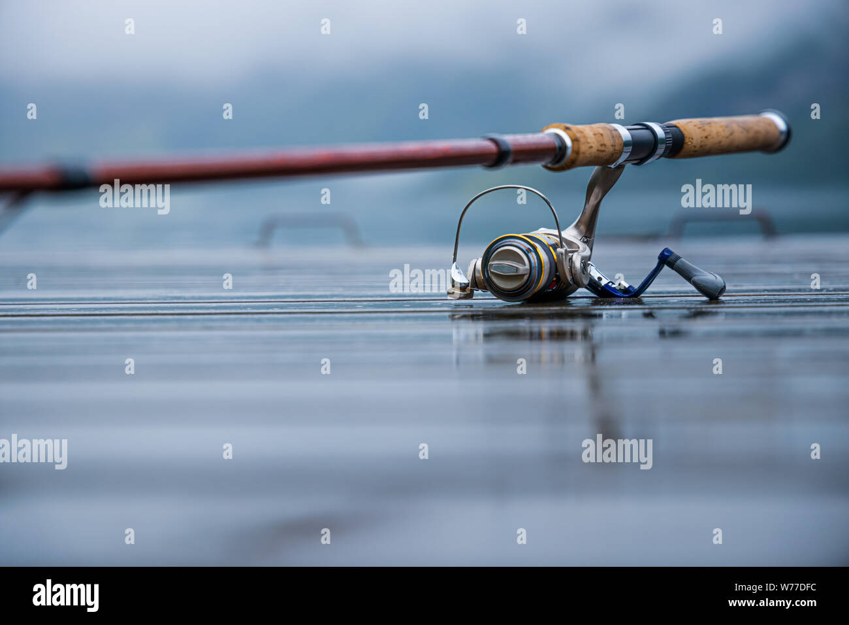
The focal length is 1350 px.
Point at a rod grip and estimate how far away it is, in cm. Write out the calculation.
Pixel: (732, 135)
Opposite edges: (667, 124), (789, 130)
Apparent size = √((789 − 667)² + (130 − 124)²) = 122 px
True size ≈ 7.0 cm
Depth = focal length × true size / apparent size = 1350 × 7.0 / 122 = 77.5 cm
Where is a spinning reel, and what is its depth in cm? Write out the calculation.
Pixel: (560, 257)
Opposite edges: (453, 260), (721, 278)
Apparent size = √((721 − 453)² + (278 − 260)²) = 269 px
True size ≈ 16.2 cm
Depth = focal length × true size / apparent size = 1350 × 16.2 / 269 = 81.3 cm
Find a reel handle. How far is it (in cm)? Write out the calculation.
Pixel: (695, 276)
Opposite edges: (661, 252), (721, 293)
Apparent size = √((721 − 661)² + (293 − 252)²) = 73 px
True size ≈ 4.5 cm
Depth = focal length × true size / apparent size = 1350 × 4.5 / 73 = 83.2 cm
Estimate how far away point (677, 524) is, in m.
0.462
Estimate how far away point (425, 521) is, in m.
0.464
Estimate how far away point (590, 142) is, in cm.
68.9
